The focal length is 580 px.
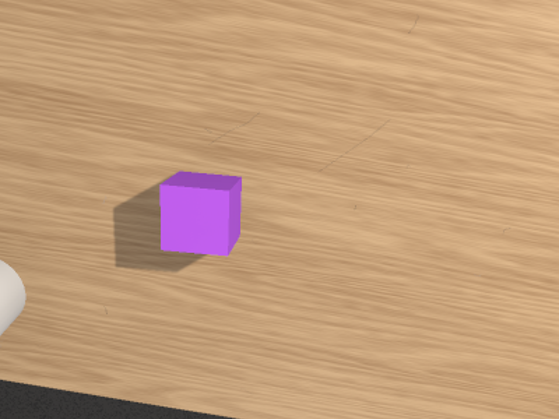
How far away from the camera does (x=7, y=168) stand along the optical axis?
1.277 ft

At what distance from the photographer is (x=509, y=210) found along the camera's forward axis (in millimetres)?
357

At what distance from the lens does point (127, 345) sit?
0.41 meters

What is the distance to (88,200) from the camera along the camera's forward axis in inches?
15.29

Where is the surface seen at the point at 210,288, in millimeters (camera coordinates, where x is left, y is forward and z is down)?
(46, 395, 54)

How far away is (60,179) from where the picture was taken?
0.39 meters

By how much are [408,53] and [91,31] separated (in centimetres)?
18.6

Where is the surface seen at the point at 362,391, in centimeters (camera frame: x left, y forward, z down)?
(-6.0, 40.2, 13.1)

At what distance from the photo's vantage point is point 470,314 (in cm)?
37.8

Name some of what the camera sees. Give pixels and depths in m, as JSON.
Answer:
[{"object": "block", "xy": [200, 212], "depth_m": 0.340}]

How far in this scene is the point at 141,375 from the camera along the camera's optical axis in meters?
0.42

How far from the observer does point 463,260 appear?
369mm
